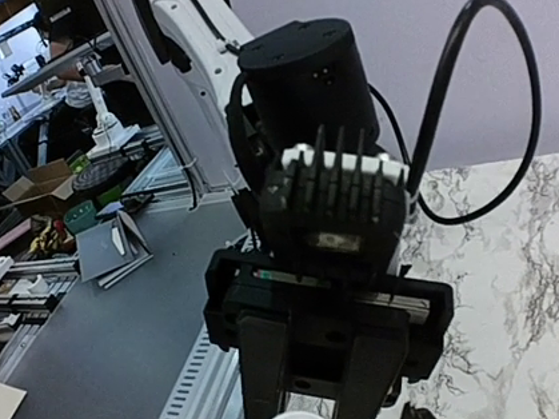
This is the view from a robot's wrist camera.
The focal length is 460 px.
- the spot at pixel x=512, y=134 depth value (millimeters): 706
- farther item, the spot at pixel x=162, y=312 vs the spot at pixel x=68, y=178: spot at pixel x=68, y=178
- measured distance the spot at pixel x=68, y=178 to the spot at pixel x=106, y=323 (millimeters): 2273
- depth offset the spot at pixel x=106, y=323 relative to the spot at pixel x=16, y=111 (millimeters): -2733
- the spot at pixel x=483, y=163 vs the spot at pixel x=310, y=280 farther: spot at pixel x=483, y=163
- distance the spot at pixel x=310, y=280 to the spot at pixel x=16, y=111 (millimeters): 4071
